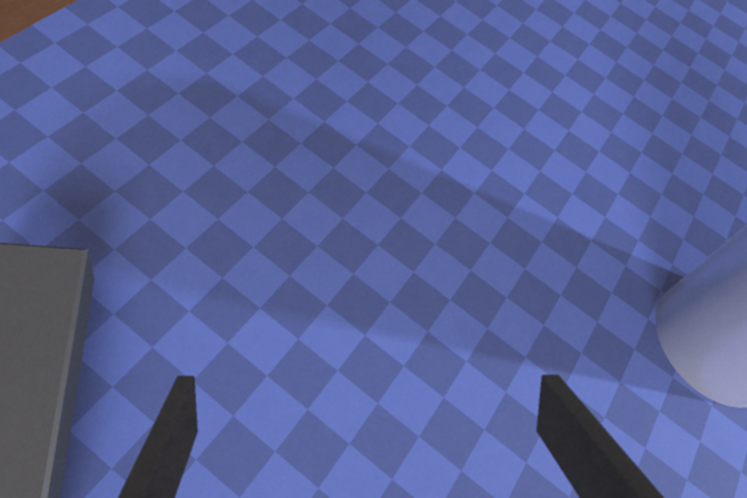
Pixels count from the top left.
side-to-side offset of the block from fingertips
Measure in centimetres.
Measured sideways from the fingers, the position of the block is 9.6 centimetres left.
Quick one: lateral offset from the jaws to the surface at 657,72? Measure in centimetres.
To be in line with the surface at 657,72, the fingertips should slide 18.7 centimetres right.
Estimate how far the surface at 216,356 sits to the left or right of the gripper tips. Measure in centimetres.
With respect to the gripper tips, the lateral displacement of the surface at 216,356 is 4.5 centimetres left.
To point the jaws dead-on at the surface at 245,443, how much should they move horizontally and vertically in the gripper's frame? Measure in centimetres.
The lateral and vertical move bringing the gripper in line with the surface at 245,443 is 3.4 centimetres left and 5.2 centimetres down.
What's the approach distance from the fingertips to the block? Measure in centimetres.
The forward distance from the fingertips along the approach axis to the block is 4.7 centimetres.
